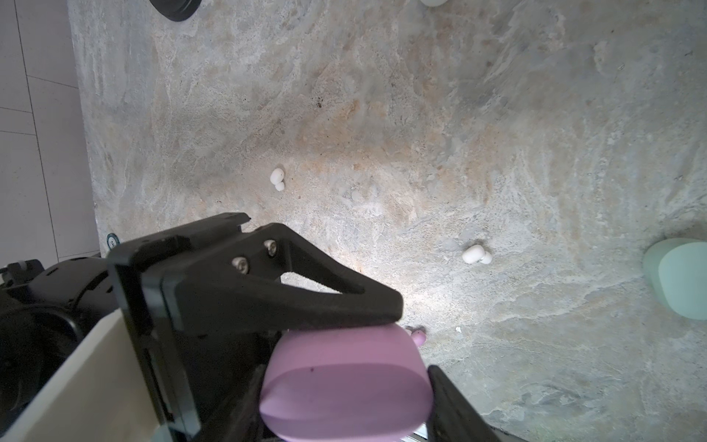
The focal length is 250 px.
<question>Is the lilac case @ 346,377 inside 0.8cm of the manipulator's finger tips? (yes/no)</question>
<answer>no</answer>
